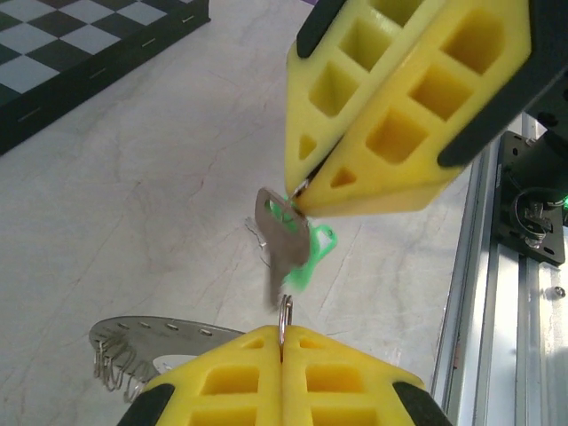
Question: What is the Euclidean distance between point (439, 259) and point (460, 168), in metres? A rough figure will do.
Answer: Just about 0.27 metres.

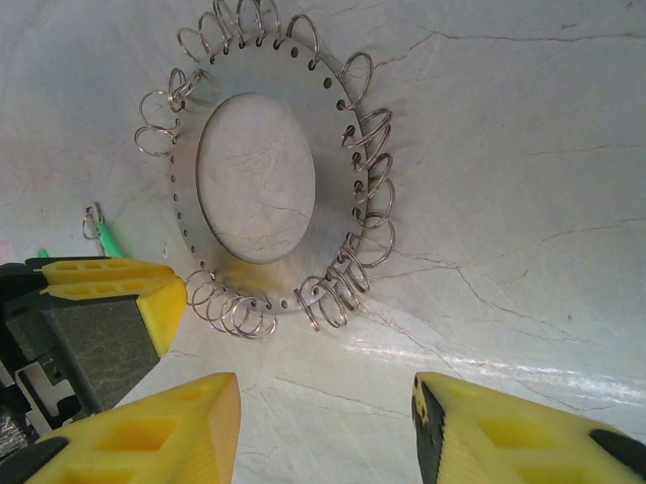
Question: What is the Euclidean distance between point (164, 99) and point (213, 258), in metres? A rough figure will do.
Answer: Just about 0.10 metres.

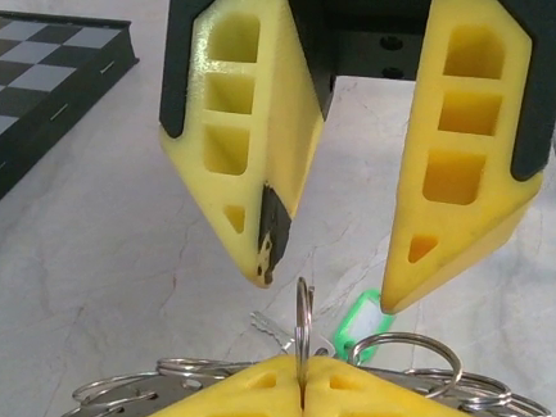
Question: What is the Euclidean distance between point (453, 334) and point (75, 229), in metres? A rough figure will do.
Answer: Just about 0.25 metres.

